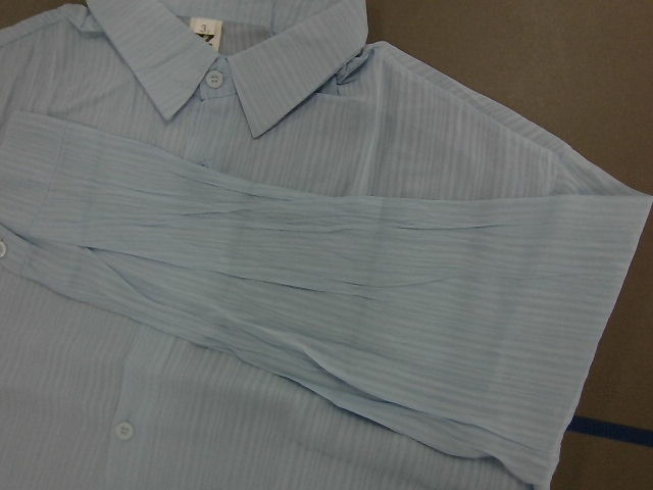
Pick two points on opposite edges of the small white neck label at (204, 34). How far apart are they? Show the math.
Physical span ≈ 1.9 cm
Endpoints: (195, 33), (221, 36)
Span in the image = √((221 - 195)² + (36 - 33)²) = 26 px
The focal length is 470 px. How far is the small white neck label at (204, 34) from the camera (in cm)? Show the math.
Distance = focal length × physical span / span in the image = 470 × 1.9 / 26 = 34.3 cm
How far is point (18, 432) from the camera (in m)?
0.326
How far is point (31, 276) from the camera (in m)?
0.339
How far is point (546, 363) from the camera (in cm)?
28.8
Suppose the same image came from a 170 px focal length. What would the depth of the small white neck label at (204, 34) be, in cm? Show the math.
Distance = focal length × physical span / span in the image = 170 × 1.9 / 26 = 12.4 cm
